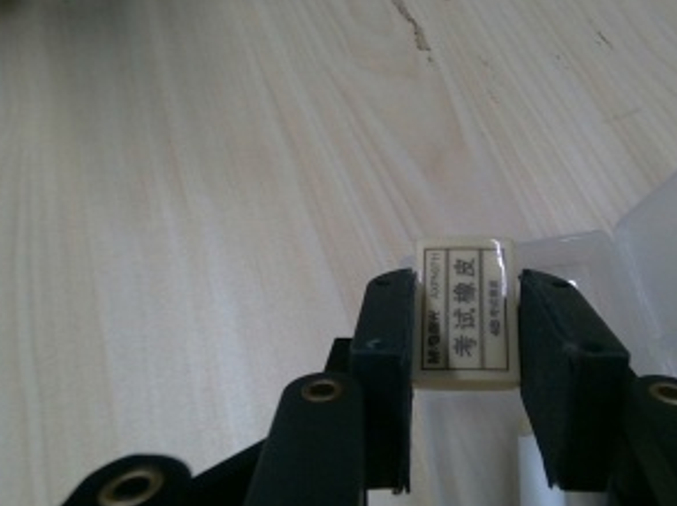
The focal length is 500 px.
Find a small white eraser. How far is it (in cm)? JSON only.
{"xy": [466, 336], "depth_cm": 9.0}
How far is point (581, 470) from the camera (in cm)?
6.8
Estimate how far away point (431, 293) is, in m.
0.095
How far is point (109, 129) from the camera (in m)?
0.215
